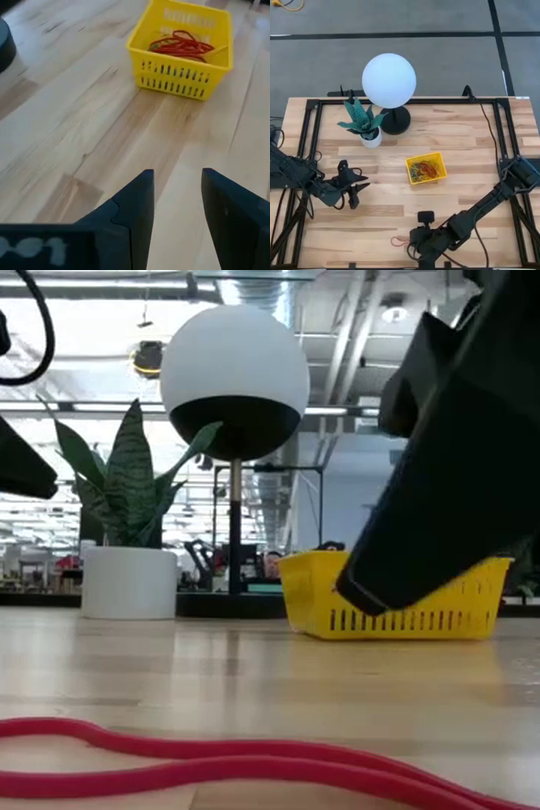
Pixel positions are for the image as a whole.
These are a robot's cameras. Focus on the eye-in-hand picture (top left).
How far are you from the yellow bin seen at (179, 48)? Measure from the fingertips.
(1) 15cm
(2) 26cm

2

